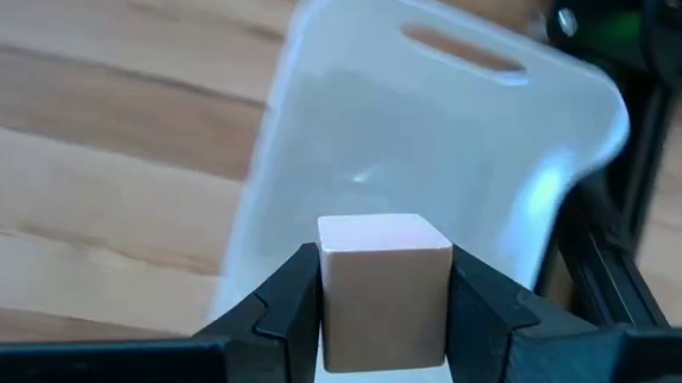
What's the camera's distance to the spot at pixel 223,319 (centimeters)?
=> 6.5 cm
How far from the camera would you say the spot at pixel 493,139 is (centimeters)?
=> 23.5 cm
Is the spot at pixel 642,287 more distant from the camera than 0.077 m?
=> yes
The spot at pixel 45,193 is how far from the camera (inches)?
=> 7.6 in
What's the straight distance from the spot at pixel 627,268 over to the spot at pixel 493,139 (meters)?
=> 0.097 m
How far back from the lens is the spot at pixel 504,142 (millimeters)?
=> 236 mm
